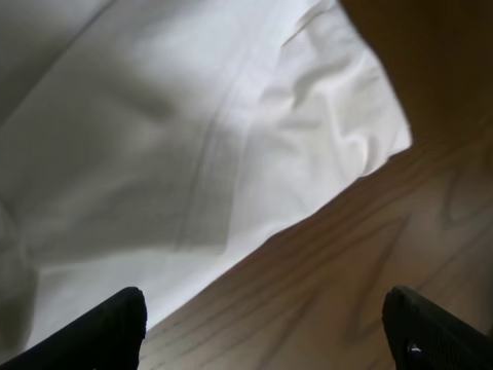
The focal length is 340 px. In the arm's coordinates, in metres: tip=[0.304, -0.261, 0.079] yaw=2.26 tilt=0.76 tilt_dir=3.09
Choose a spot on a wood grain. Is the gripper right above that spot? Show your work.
Wood grain: pixel (456, 225)
Where the gripper would land: (193, 272)
Error right in the image ≈ 0.265 m
Error up in the image ≈ 0.015 m
Image right, in the arm's axes = (cos(yaw), sin(yaw)) = (cos(2.26), sin(2.26)) = (-0.636, 0.772)
Image up, in the arm's axes = (-sin(yaw), cos(yaw)) = (-0.772, -0.636)
Move = error right * image right + error up * image up = 0.265 * (-0.636, 0.772) + 0.015 * (-0.772, -0.636) = (-0.180, 0.195) m
New position = tip + move = (0.304, -0.261) + (-0.180, 0.195) = (0.124, -0.066) m
Length of the move = sqrt((-0.180)^2 + 0.195^2) = 0.265 m
Lined up (within 0.02 m)? 0.265 >= 0.02, so no
